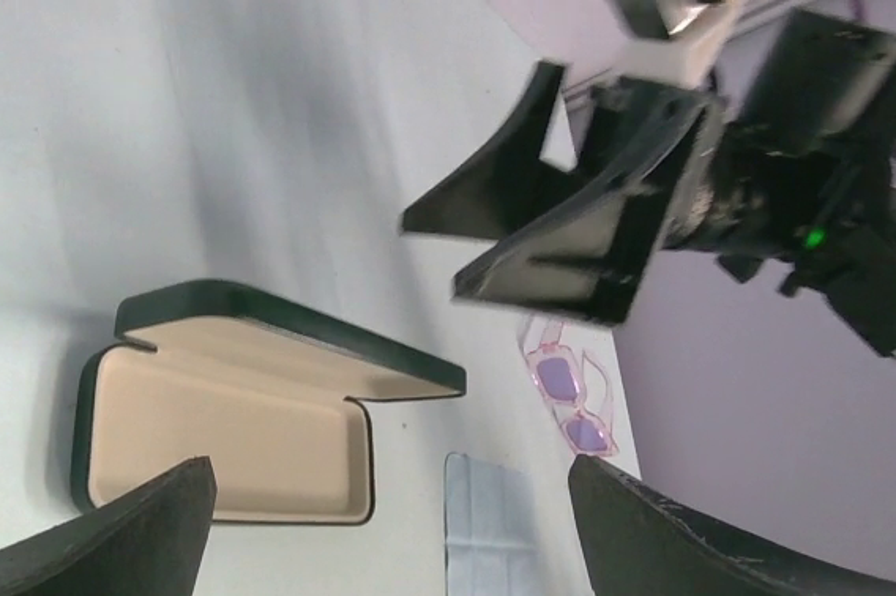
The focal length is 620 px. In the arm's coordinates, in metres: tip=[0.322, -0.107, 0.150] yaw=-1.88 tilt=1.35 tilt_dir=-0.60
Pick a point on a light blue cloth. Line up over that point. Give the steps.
Light blue cloth: pixel (494, 595)
Going straight down, the gripper lands at: (100, 506)
Error right in the picture ≈ 0.311 m
Error up in the picture ≈ -0.034 m
Picture right, in the arm's axes = (cos(yaw), sin(yaw)) = (cos(-1.88), sin(-1.88)) = (-0.304, -0.953)
Picture up, in the arm's axes = (-sin(yaw), cos(yaw)) = (0.953, -0.304)
Move = error right · picture right + error up · picture up = 0.311 · (-0.304, -0.953) + (-0.034) · (0.953, -0.304) = (-0.127, -0.286) m
Goal = tip + move = (0.322, -0.107) + (-0.127, -0.286) = (0.195, -0.393) m
Distance to move = √((-0.127)² + (-0.286)²) = 0.313 m
Lined up before the move (within 0.02 m)? 0.313 ≥ 0.02, so no
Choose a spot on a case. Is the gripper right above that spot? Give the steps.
Case: pixel (227, 371)
Going straight down, the gripper lands at: (100, 506)
Error right in the picture ≈ 0.045 m
Error up in the picture ≈ 0.065 m
Picture right, in the arm's axes = (cos(yaw), sin(yaw)) = (cos(-1.88), sin(-1.88)) = (-0.304, -0.953)
Picture up, in the arm's axes = (-sin(yaw), cos(yaw)) = (0.953, -0.304)
Move = error right · picture right + error up · picture up = 0.045 · (-0.304, -0.953) + 0.065 · (0.953, -0.304) = (0.048, -0.063) m
Goal = tip + move = (0.322, -0.107) + (0.048, -0.063) = (0.370, -0.170) m
Distance to move = √(0.048² + (-0.063)²) = 0.079 m
Lined up (within 0.02 m)? 0.079 ≥ 0.02, so no
